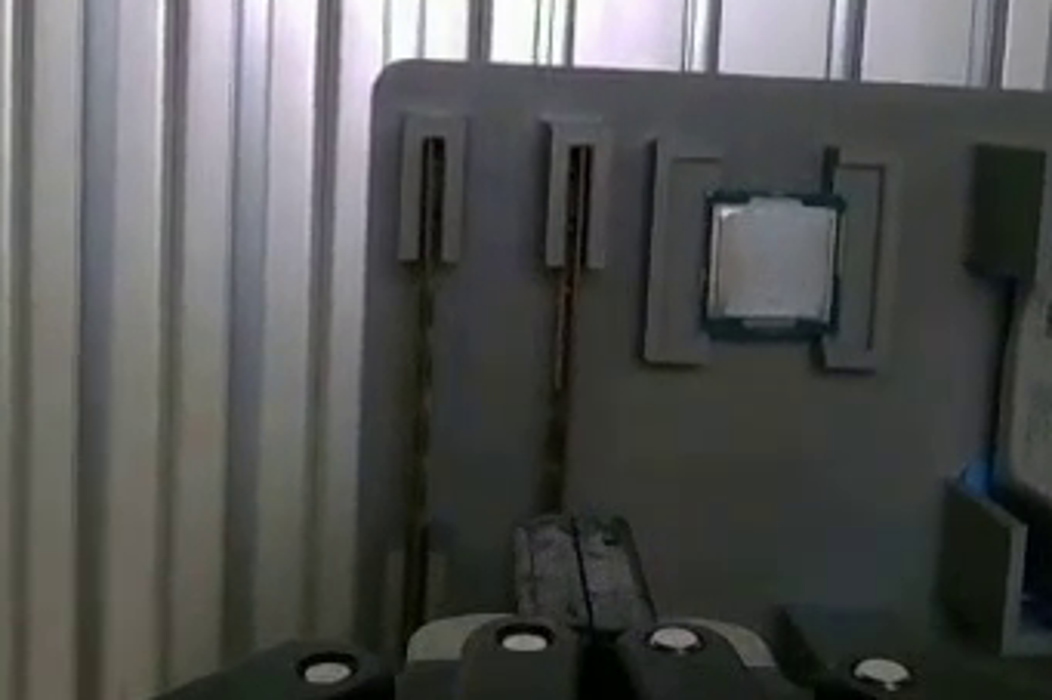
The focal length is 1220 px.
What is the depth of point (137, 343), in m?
0.33
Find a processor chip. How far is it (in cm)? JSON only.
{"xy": [766, 260], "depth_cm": 31.2}
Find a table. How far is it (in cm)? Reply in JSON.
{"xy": [50, 238], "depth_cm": 32.4}
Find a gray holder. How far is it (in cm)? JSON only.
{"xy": [791, 485], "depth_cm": 32.9}
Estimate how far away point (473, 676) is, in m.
0.11
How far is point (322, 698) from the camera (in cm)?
10.4
